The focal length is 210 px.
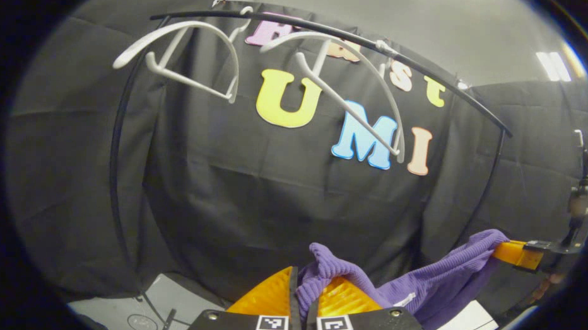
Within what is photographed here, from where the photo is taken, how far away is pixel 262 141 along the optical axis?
842 mm

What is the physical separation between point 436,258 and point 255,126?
1.289m

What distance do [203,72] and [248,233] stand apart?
2.843 feet

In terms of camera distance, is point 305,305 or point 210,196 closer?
point 305,305

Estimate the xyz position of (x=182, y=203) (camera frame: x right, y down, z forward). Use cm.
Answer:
(-51.7, 20.0, 81.7)

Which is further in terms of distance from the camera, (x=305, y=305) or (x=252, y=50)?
(x=252, y=50)

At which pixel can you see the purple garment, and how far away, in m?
[431, 287], 0.133 m

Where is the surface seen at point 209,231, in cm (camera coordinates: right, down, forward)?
(-39.3, 35.1, 83.2)

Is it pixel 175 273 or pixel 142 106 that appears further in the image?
pixel 175 273

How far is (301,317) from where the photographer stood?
7.4 cm

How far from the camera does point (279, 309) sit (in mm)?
77

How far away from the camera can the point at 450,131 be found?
0.822m

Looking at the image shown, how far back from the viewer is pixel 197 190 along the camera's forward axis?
817mm

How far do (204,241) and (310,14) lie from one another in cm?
152.5

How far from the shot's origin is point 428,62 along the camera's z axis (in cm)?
82.8

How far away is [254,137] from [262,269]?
713 millimetres

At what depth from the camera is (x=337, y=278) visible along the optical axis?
0.369ft

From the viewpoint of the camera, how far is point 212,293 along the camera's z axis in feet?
2.985
